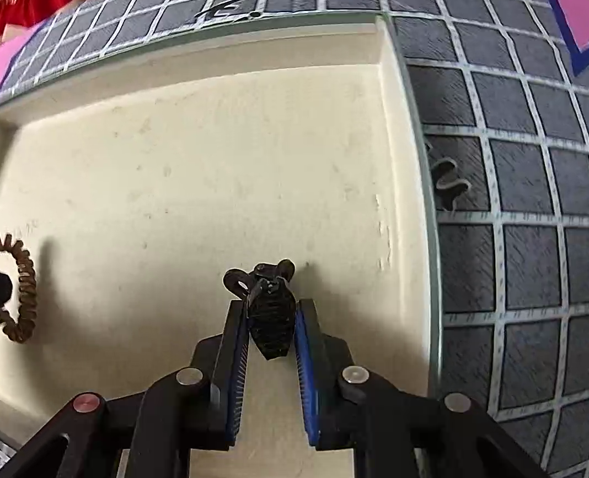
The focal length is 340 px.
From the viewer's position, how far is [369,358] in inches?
4.89

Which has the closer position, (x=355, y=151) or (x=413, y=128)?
(x=413, y=128)

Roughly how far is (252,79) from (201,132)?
39 mm

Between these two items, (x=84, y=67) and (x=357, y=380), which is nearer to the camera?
(x=357, y=380)

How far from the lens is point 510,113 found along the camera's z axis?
14.2 centimetres

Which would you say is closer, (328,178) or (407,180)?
(407,180)

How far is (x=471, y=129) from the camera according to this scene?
142 millimetres

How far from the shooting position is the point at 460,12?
160 mm

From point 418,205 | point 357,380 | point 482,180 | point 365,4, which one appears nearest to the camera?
point 357,380

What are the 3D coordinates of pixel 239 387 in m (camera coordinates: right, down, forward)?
(-0.013, 0.037, 0.078)

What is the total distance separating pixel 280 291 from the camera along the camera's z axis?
117 millimetres

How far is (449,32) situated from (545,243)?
0.128 m

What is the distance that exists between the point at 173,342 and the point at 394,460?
0.110 meters

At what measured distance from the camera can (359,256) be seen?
0.134m

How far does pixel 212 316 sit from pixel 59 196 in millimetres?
120

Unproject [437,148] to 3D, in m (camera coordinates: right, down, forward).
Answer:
(0.066, -0.041, 0.142)

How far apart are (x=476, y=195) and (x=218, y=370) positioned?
0.126m

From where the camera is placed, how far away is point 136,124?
16.5 centimetres

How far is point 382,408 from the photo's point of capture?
64 mm

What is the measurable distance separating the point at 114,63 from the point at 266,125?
3.67 inches

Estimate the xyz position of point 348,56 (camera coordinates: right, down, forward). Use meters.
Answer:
(0.028, -0.090, 0.150)

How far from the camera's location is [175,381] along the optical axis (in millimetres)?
69

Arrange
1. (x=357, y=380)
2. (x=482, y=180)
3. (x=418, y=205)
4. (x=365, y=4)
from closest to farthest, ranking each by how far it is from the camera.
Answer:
(x=357, y=380)
(x=418, y=205)
(x=482, y=180)
(x=365, y=4)
